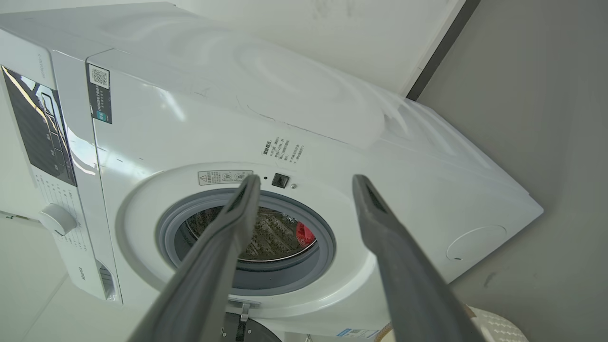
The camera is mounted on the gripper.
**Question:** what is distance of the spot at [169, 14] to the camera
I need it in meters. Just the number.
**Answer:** 0.500

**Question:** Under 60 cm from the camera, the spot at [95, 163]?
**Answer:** yes

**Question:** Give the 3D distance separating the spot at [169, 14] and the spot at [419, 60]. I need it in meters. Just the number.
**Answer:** 0.764

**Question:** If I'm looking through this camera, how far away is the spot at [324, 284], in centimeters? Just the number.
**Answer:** 54.7

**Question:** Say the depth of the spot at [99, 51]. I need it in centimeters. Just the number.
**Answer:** 25.8

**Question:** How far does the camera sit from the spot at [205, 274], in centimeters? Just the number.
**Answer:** 6.5

